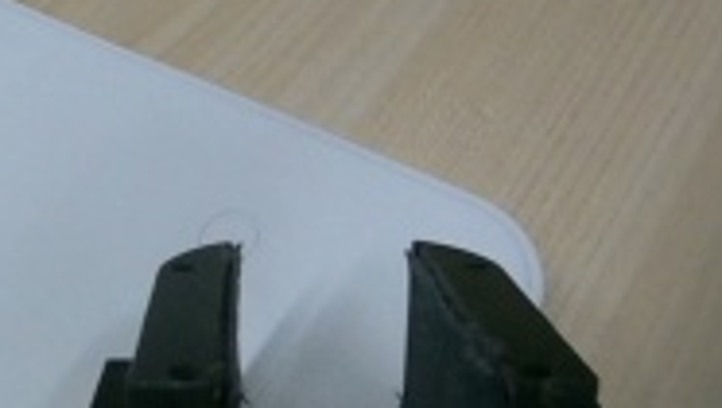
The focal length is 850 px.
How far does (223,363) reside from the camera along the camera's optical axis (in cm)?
7.3

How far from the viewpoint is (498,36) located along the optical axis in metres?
0.18

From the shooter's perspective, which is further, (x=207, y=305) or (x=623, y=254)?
(x=623, y=254)

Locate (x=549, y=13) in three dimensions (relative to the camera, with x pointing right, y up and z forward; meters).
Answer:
(0.037, 0.038, 0.180)

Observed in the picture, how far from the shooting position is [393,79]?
0.556 feet

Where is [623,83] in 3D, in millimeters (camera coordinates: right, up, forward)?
(49, 23, 169)

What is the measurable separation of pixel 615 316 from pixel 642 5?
73 mm

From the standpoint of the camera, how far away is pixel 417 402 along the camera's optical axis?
0.10m

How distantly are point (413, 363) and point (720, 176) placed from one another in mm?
84

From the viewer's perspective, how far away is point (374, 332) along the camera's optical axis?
0.12m

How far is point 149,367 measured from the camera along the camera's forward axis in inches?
2.79

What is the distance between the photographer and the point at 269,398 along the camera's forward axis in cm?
11.5

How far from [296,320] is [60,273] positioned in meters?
0.04

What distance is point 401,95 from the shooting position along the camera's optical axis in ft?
0.55

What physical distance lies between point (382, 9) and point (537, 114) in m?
0.04

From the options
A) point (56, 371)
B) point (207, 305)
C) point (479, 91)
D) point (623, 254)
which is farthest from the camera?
point (479, 91)

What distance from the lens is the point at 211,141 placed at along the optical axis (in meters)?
0.14

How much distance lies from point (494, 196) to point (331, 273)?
40 millimetres

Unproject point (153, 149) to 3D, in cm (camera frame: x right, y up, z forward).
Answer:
(-3.6, 0.9, 14.2)

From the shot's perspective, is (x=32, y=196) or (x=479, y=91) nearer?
(x=32, y=196)

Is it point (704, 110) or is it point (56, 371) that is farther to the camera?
point (704, 110)

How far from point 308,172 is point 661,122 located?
6.8 centimetres

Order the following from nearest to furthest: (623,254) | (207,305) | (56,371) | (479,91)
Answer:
(207,305)
(56,371)
(623,254)
(479,91)
